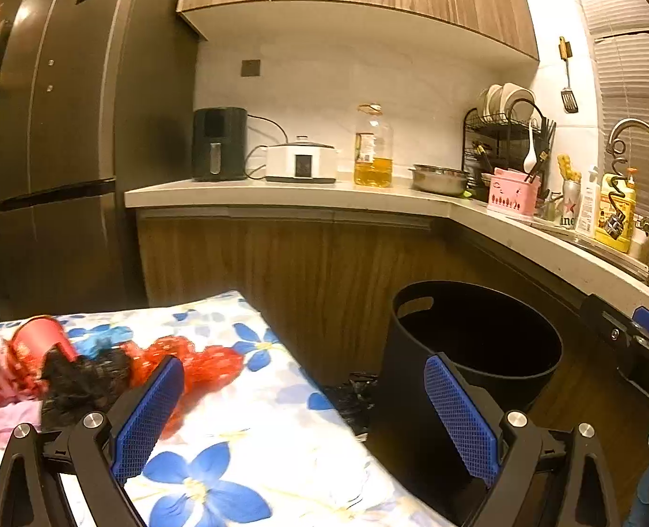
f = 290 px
Euclidean distance the flowered cloth near (259, 442) to the bin near (472, 347):
34.8 centimeters
nearer the camera, the flowered cloth near (259, 442) or the surface at (501, 139):
the flowered cloth near (259, 442)
estimated depth of the bin near (472, 347):
40.6 centimeters
measured distance the surface at (440, 446) to the surface at (461, 254):
62.0 centimeters
the surface at (524, 167) z-depth:
85.3 centimeters
the surface at (440, 446) z distance from camera:
24.7 centimeters
